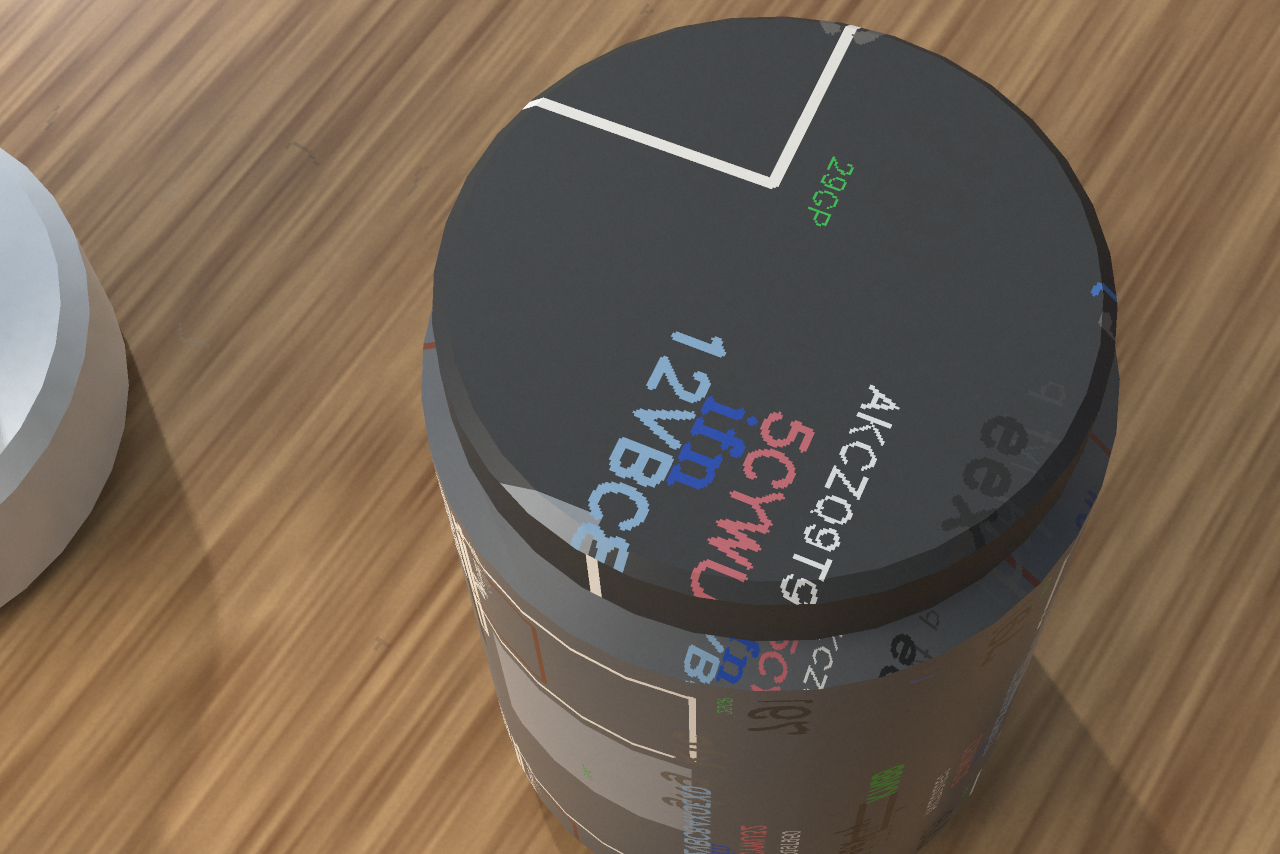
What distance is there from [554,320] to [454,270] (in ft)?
0.046

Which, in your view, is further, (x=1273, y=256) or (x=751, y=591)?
(x=1273, y=256)

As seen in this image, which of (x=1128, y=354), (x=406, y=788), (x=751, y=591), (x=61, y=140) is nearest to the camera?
(x=751, y=591)

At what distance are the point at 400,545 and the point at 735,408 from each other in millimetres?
149

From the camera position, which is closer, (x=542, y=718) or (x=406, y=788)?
(x=542, y=718)

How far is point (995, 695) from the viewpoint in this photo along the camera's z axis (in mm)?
274

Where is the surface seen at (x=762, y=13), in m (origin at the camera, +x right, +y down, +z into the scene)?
(0.026, -0.087, 0.419)

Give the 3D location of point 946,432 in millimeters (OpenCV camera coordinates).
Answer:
(35, 1, 226)

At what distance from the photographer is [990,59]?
41.1 cm

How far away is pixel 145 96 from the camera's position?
0.413m

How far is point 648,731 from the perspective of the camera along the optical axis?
25.6cm

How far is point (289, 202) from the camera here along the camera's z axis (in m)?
0.400

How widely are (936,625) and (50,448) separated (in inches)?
6.90

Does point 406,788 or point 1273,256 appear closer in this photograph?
point 406,788

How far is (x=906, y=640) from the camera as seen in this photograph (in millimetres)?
234

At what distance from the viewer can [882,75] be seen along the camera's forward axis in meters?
0.249

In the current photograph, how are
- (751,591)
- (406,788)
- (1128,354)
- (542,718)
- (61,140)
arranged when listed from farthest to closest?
(61,140) > (1128,354) > (406,788) > (542,718) > (751,591)

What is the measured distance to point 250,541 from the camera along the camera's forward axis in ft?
1.202

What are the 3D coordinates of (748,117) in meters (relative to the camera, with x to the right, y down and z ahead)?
(0.013, -0.038, 0.247)

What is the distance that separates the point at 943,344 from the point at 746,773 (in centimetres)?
6.7

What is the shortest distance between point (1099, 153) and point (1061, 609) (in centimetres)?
9.9

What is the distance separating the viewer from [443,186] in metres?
0.401

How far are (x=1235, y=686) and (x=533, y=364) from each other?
6.80 inches
